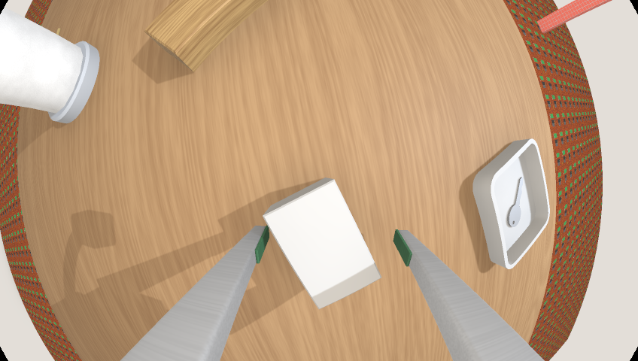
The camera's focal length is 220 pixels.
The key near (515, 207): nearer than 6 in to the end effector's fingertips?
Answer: nope
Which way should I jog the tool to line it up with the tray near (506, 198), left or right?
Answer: For the tray near (506, 198), it's right.
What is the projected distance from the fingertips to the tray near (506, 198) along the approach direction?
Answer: Looks like 1.4 in.
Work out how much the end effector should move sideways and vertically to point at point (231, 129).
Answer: 2.7 in left and 2.4 in up to line up with point (231, 129).
